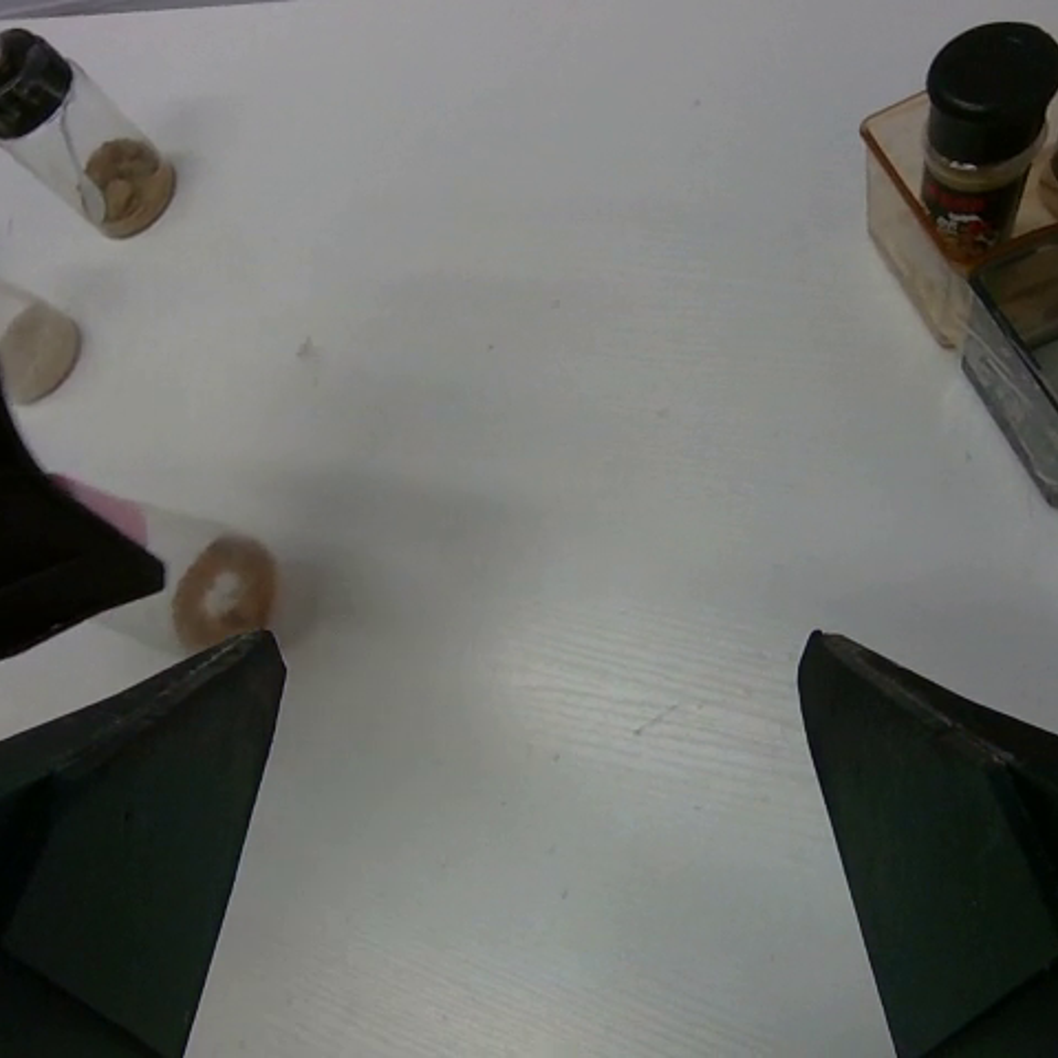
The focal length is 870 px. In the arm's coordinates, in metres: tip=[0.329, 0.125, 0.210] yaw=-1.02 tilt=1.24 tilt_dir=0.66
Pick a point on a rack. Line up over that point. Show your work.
Rack: pixel (907, 243)
Spot straight below the gripper: (707, 766)
Error right in the picture ≈ 0.098 m
Error up in the picture ≈ 0.194 m
Picture right, in the arm's axes = (cos(yaw), sin(yaw)) = (cos(-1.02), sin(-1.02)) = (0.523, -0.852)
Picture up, in the arm's axes = (-sin(yaw), cos(yaw)) = (0.852, 0.523)
Move = error right × picture right + error up × picture up = 0.098 × (0.523, -0.852) + 0.194 × (0.852, 0.523) = (0.217, 0.018) m
Target = tip + move = (0.329, 0.125) + (0.217, 0.018) = (0.546, 0.143) m
Distance to move = √(0.217² + 0.018²) = 0.218 m
Already lined up (within 0.02 m)? 0.218 ≥ 0.02, so no
